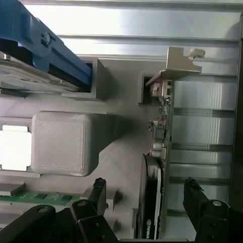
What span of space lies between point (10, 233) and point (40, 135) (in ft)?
0.13

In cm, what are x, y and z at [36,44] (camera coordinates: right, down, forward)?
(-4.0, -3.7, 9.8)

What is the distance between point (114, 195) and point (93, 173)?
0.04 m

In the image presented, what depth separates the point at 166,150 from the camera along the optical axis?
0.482 feet

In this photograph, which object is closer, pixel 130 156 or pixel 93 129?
pixel 93 129

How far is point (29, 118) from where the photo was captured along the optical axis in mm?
237

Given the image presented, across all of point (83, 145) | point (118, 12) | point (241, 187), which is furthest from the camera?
point (118, 12)

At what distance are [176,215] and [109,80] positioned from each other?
6.94 inches

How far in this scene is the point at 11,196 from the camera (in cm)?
22.1

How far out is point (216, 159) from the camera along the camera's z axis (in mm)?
221

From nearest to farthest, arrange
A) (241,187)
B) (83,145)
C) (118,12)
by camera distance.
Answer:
(83,145) < (241,187) < (118,12)

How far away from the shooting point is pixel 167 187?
0.745 ft

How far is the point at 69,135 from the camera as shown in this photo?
90 mm

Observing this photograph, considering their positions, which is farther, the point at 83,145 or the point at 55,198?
the point at 55,198

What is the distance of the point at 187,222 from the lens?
227 mm

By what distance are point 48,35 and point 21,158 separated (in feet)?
0.53

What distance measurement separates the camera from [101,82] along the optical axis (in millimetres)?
205

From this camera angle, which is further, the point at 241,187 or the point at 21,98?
the point at 21,98

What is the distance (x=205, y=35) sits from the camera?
0.717 feet

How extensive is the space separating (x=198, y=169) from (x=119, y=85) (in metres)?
0.13

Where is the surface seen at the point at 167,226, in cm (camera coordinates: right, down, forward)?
(5.5, 12.4, 22.9)

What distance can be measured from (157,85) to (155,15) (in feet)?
0.36

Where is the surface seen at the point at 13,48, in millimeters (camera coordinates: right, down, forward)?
(-46, -31, 89)
